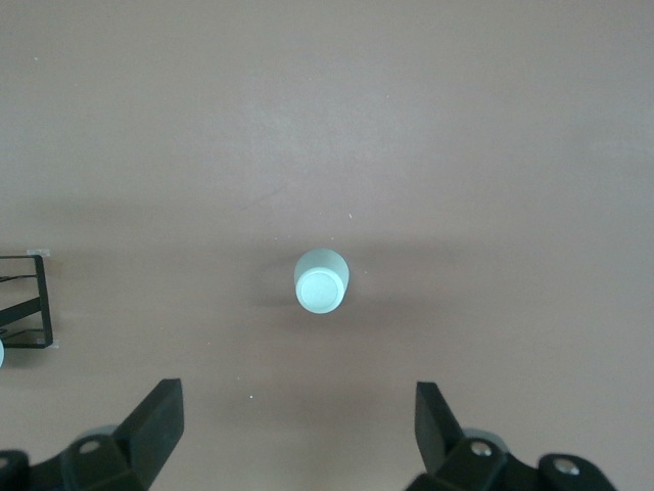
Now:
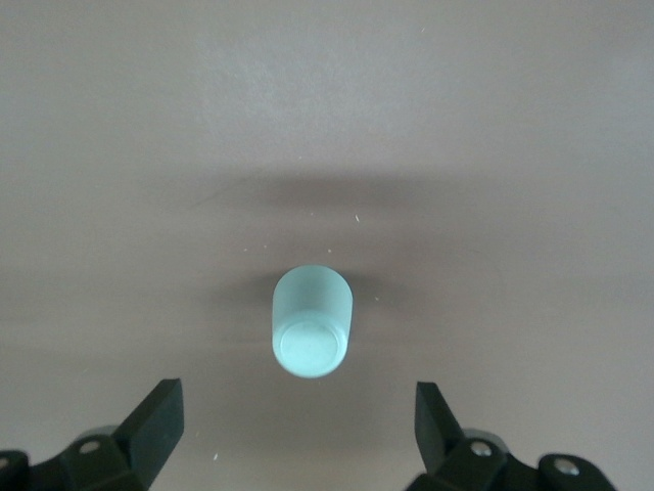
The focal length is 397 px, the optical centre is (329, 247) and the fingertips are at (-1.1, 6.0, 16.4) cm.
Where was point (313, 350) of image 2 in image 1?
[321, 293]
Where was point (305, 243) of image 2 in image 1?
[316, 233]
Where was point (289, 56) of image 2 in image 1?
[305, 114]
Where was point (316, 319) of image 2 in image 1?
[324, 272]
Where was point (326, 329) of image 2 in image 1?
[331, 279]
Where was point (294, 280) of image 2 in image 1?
[310, 254]
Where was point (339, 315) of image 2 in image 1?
[340, 273]
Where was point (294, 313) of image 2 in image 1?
[311, 269]
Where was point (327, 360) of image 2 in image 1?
[331, 300]
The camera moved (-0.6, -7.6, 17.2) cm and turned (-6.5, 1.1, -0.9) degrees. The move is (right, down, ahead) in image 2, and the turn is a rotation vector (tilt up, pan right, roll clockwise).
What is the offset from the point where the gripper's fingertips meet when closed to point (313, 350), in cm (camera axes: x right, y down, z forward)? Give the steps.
In image 1: (321, 293)
Lens distortion: small
With the camera's turn undone = (321, 293) rotated by (6.5, -1.1, 0.9) degrees = (313, 248)
Shift in y = 248 − 350 = -102 px
Pixels from centre = 248 − 247 = 1 px
Depth = (focal length × move down − pixels from centre × move ahead) ÷ shift = (397 × (-7.6) − 1 × 17.2) ÷ (-102) = (-3017.2 − 17.2) ÷ (-102) = -3034.4 ÷ (-102) = 29.7 cm
Right of the camera = (x − centre x) × depth ÷ focal length = (313 − 329) × 29.7 ÷ 397 = -1.2 cm
Down from the camera = (y − centre y) × depth ÷ focal length = (350 − 247) × 29.7 ÷ 397 = 7.7 cm
Offset = (right, down, depth) − fingertips = (-1.2, 7.7, 29.7) − (-1.1, 6.0, 16.4) = (-0.1, 1.7, 13.3) cm
Between the fingers? no
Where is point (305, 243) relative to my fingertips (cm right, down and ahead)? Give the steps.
In image 1: (316, 233)
Lens distortion: small
With the camera's turn undone = (316, 233) rotated by (6.5, -1.1, 0.9) degrees = (309, 187)
Shift in y = 187 − 243 = -56 px
Pixels from centre = 187 − 247 = -60 px
Depth = (focal length × move down − pixels from centre × move ahead) ÷ shift = (397 × (-7.6) − (-60) × 17.2) ÷ (-56) = (-3017.2 − (-1032)) ÷ (-56) = -1985.2 ÷ (-56) = 35.5 cm
Right of the camera = (x − centre x) × depth ÷ focal length = (305 − 329) × 35.5 ÷ 397 = -2.1 cm
Down from the camera = (y − centre y) × depth ÷ focal length = (243 − 247) × 35.5 ÷ 397 = -0.4 cm
Offset = (right, down, depth) − fingertips = (-2.1, -0.4, 35.5) − (-1.1, 6.0, 16.4) = (-1.0, -6.4, 19.1) cm
Between the fingers? no
